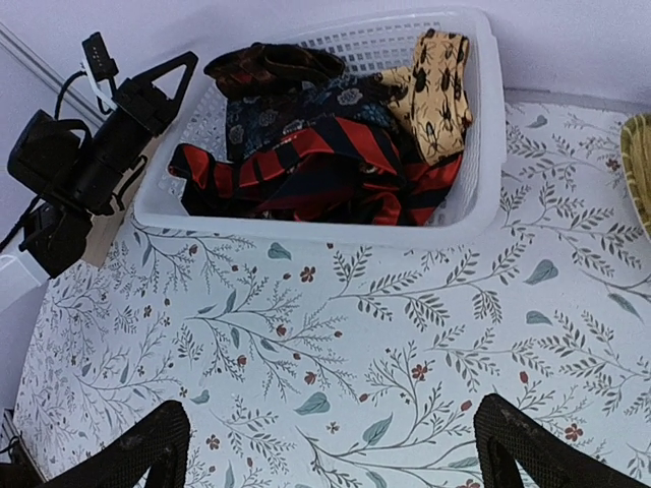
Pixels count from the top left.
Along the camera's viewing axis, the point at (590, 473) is 1.8 in out.
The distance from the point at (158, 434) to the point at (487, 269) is 10.6 in.
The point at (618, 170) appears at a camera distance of 9.9 in.
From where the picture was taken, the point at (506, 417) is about 3.0 in away.
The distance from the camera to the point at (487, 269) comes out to 10.7 in.
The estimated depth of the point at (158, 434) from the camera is 2.9 in.
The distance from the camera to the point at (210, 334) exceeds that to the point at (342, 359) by 2.5 in.
